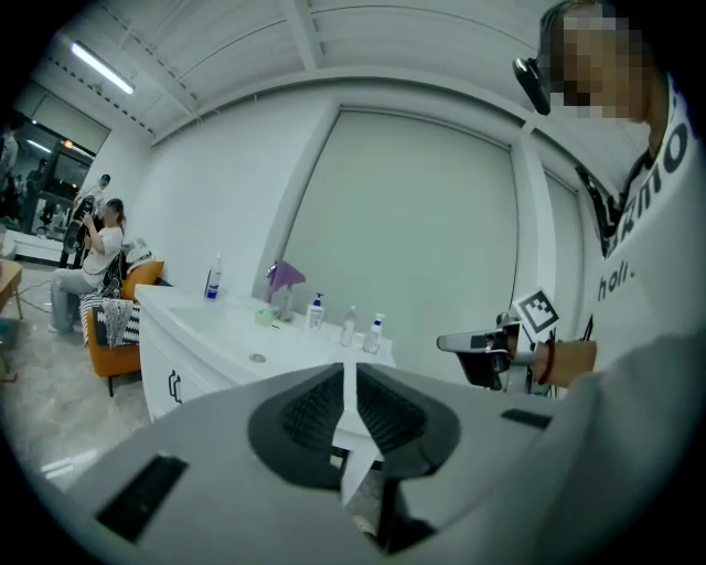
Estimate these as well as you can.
Q: Out of point [254, 300] and point [384, 172], which is closer in?
A: point [254, 300]
Q: Please determine how far apart point [417, 280] and point [487, 278] are.
A: 47.8 cm
Q: What's the straight distance from point [384, 172] over to point [243, 158]?
A: 108.0 cm
